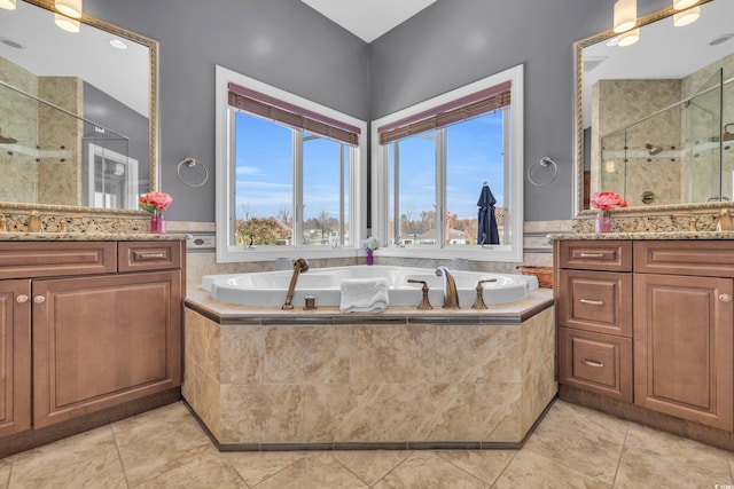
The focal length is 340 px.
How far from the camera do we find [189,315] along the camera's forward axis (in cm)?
180

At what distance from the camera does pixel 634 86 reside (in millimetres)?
2086

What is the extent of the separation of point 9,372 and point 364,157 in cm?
293

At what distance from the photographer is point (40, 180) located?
1811mm

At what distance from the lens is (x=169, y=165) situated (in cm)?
226

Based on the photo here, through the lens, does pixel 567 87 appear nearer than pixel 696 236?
No

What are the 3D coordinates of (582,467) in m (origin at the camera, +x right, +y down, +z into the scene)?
(0.85, 0.88, 1.35)

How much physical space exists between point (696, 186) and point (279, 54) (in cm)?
301

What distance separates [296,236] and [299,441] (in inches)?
74.4

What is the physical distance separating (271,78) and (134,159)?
126cm

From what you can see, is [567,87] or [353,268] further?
[353,268]

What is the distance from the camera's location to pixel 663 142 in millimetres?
2012

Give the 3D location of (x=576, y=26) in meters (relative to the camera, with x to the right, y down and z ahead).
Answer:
(1.38, -1.44, 2.26)

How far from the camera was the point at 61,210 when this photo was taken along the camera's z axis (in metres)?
1.87

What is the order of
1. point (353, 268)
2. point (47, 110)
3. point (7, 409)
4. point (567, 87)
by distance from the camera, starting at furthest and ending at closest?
1. point (353, 268)
2. point (567, 87)
3. point (47, 110)
4. point (7, 409)

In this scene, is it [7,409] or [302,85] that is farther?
[302,85]

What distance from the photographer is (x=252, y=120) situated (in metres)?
2.84

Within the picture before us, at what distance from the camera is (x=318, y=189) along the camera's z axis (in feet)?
10.8

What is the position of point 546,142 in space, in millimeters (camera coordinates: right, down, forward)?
(1255, -714, 2391)

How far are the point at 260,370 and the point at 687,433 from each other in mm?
1947

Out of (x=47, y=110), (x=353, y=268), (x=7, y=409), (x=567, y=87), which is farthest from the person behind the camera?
(x=353, y=268)

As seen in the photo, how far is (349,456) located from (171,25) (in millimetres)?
2771

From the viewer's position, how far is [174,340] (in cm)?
185
